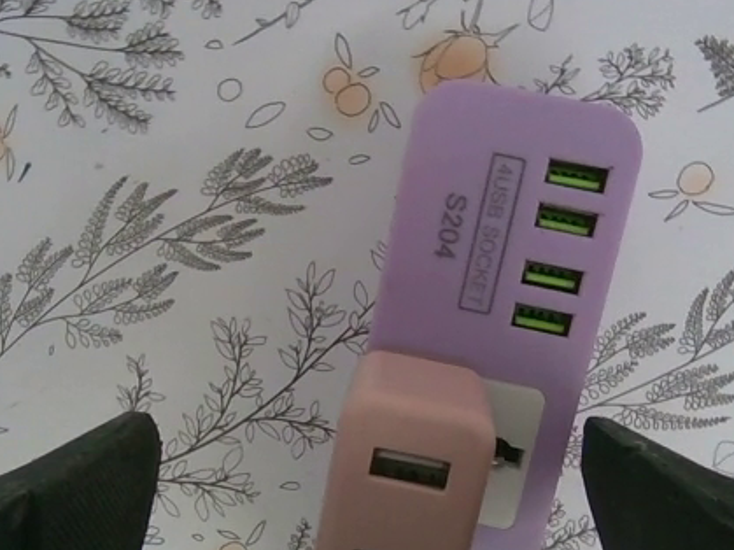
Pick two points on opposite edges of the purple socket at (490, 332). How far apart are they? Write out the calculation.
Physical span ≈ 4.8 cm
Endpoints: (378, 307), (590, 356)
Span in pixels = √((590 − 378)² + (356 − 307)²) = 218 px
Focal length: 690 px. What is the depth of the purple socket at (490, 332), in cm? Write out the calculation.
Depth = focal length × physical span ÷ span in pixels = 690 × 4.8 ÷ 218 = 15.2 cm
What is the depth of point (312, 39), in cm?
17.4
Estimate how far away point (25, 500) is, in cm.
9.4
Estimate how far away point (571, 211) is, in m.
0.147
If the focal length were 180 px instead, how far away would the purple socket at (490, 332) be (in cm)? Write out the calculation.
Depth = focal length × physical span ÷ span in pixels = 180 × 4.8 ÷ 218 = 4.0 cm
